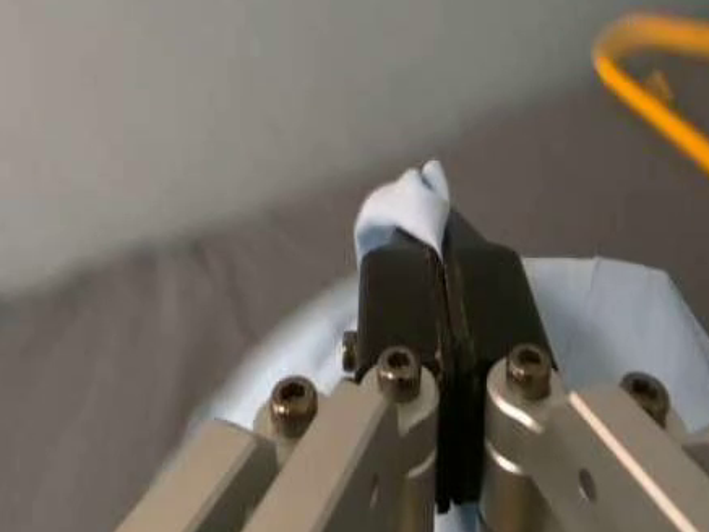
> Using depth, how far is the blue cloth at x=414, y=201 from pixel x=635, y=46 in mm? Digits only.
357
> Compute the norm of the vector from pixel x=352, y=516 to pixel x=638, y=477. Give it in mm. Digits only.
38
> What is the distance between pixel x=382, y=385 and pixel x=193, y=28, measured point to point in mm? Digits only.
531
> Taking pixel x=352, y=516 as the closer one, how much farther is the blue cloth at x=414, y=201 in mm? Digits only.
68
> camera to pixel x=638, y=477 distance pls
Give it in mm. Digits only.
66
